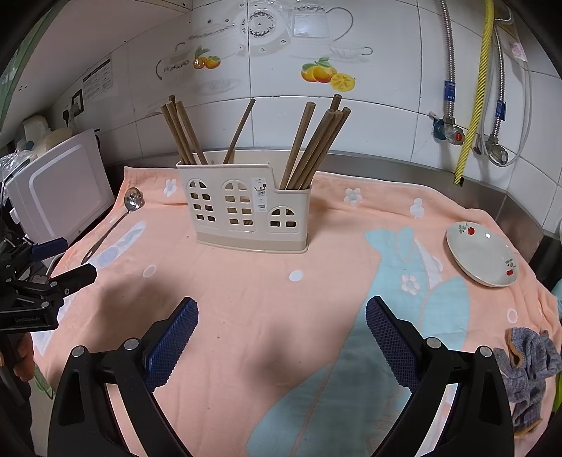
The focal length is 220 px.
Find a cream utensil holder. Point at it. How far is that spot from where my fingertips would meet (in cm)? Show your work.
Where the fingertips would meet: pixel (282, 298), depth ≈ 12.9 cm
Cream utensil holder: pixel (239, 208), depth ≈ 29.7 cm
Ahead = object depth - fingertip depth = 29.7 - 12.9 = 16.8 cm
Right of the fingertips ≈ -5.9 cm
Down from the fingertips ≈ -7.9 cm
Straight-line distance = √(ahead² + right² + down²) = √(16.8² + (-5.9)² + (-7.9)²) = 19.5 cm
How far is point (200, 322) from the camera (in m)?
0.240
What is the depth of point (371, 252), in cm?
33.4
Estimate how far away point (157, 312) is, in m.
0.247
